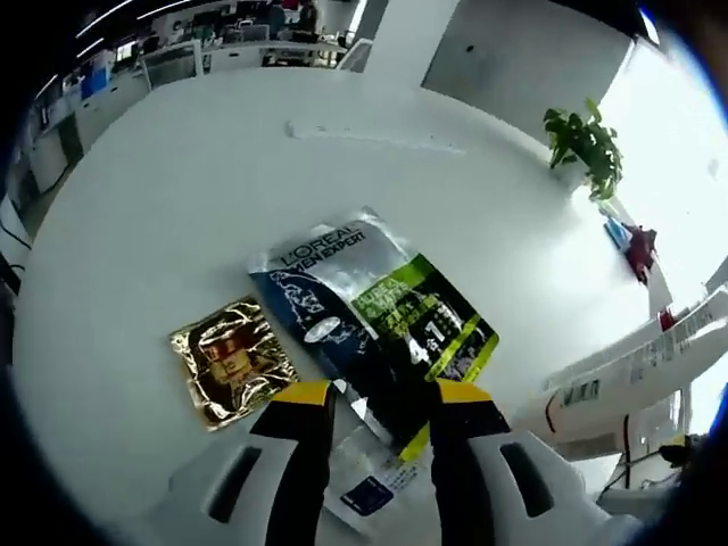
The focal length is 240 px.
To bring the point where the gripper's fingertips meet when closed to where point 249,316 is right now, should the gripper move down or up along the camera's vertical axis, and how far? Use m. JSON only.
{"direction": "up", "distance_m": 0.024}

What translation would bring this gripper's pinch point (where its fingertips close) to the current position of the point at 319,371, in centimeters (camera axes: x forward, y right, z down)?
(0.1, -2.5, 0.5)

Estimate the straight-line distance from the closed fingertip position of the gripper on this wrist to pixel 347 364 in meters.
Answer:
0.011

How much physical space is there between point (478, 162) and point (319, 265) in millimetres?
367

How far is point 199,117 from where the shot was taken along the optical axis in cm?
25.7

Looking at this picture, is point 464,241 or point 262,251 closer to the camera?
point 262,251

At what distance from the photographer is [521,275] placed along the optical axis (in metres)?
0.221

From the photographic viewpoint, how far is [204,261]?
0.143 meters

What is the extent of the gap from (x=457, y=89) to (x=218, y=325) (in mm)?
3327

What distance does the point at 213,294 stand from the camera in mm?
133

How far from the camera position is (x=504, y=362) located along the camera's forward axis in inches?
6.20

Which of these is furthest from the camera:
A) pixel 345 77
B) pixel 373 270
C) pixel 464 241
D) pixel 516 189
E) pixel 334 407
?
pixel 345 77

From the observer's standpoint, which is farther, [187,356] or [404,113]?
[404,113]

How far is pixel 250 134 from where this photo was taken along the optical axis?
0.804ft

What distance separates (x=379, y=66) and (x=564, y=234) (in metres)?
2.594

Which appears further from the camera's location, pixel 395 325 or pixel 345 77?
pixel 345 77

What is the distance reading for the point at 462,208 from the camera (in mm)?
256

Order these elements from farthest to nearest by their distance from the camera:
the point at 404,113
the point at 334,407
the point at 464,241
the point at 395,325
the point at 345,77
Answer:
the point at 345,77, the point at 404,113, the point at 464,241, the point at 395,325, the point at 334,407

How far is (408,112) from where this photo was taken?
43.9 centimetres

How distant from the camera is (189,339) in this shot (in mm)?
112

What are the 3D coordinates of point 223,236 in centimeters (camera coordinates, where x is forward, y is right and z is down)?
(15.8, -11.1, -2.8)

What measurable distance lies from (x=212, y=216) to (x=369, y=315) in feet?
0.492

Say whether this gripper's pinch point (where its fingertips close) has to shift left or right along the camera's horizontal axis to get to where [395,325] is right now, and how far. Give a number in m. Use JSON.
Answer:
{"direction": "right", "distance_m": 0.019}

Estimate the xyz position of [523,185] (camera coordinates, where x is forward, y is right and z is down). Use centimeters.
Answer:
(38.9, 31.2, -17.5)

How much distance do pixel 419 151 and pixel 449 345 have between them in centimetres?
27.9

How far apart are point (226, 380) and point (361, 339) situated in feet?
0.273

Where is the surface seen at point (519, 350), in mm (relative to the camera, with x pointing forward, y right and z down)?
(167, 127, 66)
